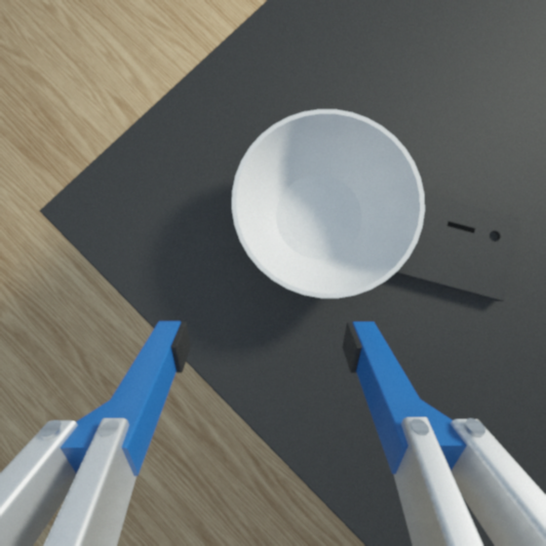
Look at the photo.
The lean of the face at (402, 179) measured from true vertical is 25°.
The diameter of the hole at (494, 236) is 0.9 centimeters.
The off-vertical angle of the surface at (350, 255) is 51°.
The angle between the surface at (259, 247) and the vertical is 31°.
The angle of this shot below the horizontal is 86°.
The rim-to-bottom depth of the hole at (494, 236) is 0.3 centimeters.
